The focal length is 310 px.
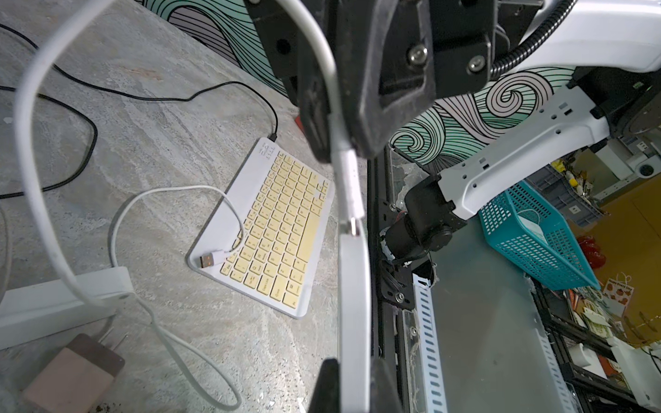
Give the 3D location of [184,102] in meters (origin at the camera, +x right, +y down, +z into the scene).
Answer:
(-0.210, -0.142, 0.466)

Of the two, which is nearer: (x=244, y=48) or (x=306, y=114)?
(x=306, y=114)

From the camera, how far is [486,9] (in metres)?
0.118

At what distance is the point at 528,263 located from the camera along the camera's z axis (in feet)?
2.432

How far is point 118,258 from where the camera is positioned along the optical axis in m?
0.318

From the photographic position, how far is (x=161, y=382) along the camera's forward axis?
28.7cm

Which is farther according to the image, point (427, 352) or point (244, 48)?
point (244, 48)

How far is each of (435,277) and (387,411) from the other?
529 mm

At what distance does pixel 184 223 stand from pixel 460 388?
1.438ft

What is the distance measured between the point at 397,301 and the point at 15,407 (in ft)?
1.301

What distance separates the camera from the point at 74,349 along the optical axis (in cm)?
25.1

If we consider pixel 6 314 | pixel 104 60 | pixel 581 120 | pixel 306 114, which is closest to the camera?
pixel 306 114

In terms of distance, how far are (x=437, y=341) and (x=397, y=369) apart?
0.097 metres

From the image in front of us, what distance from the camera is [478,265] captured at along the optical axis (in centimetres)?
67.5

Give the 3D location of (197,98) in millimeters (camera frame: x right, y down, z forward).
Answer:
(-199, -153, 483)

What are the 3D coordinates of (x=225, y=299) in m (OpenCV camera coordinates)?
(-0.112, 0.094, 0.351)

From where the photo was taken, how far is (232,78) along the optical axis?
0.555 meters

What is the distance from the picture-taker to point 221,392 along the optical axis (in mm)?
306

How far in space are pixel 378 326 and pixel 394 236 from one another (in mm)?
130

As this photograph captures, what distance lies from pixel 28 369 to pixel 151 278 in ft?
0.328

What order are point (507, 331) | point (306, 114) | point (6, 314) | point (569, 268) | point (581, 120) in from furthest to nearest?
point (569, 268) → point (507, 331) → point (581, 120) → point (6, 314) → point (306, 114)

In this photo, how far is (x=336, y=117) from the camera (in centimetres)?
8.2

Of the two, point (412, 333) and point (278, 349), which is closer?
point (278, 349)
